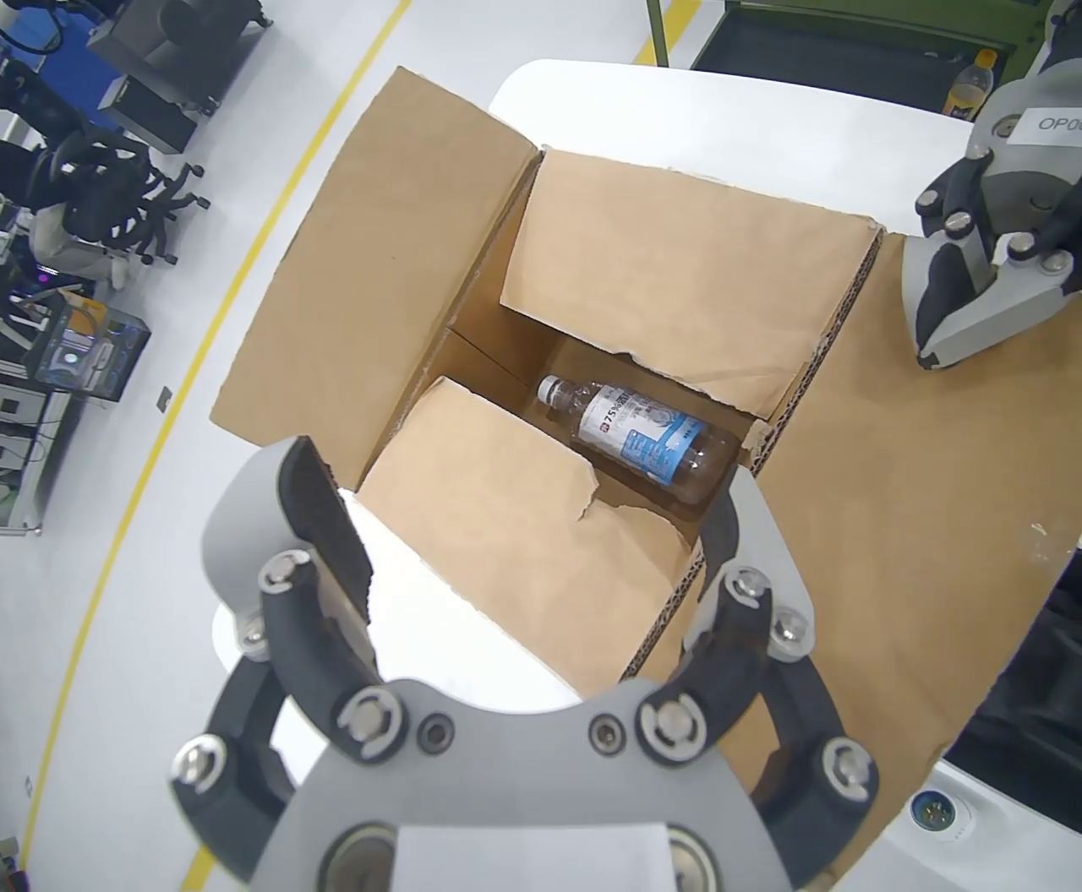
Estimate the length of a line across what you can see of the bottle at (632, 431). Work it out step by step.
Actual size ~ 5.7 cm
Edges: (618, 460), (648, 399)
Size in pixels = sqrt((648 - 618)**2 + (460 - 399)**2) = 68 px
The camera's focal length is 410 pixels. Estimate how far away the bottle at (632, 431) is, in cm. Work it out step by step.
Depth = focal length * actual size / size in pixels = 410 * 5.7 / 68 = 34.4 cm
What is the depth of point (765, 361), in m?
0.232
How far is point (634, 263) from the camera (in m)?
0.272
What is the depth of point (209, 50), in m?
2.381
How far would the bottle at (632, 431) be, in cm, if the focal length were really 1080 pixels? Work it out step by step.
Depth = focal length * actual size / size in pixels = 1080 * 5.7 / 68 = 90.5 cm
